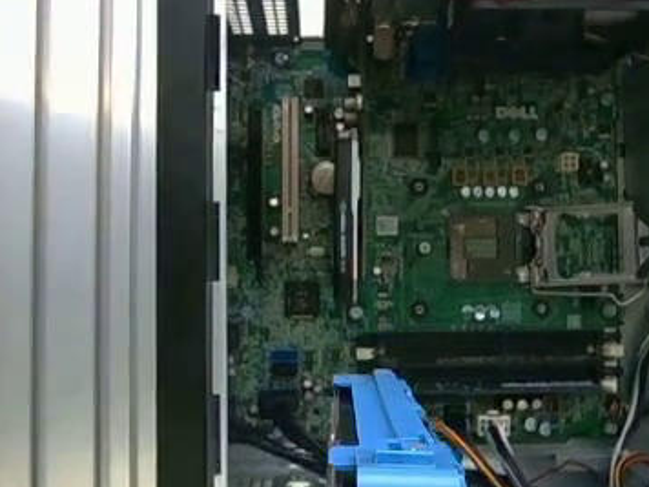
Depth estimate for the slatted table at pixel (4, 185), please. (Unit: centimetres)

46.1

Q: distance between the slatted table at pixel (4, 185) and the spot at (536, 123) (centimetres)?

33.6

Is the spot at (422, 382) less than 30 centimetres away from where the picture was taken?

no

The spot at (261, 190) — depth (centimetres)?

43.8

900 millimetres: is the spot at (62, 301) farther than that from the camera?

no

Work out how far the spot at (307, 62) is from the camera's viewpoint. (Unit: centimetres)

44.8

